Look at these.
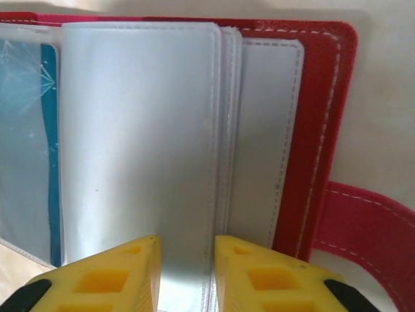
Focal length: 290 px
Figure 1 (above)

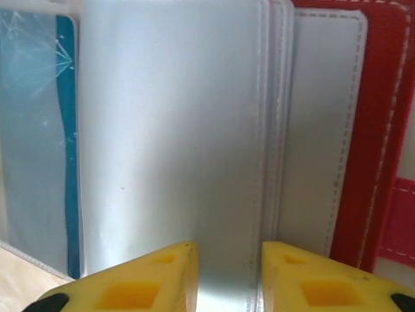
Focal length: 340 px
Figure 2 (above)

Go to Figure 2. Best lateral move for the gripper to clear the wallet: right.
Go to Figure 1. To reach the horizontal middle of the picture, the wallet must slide right.
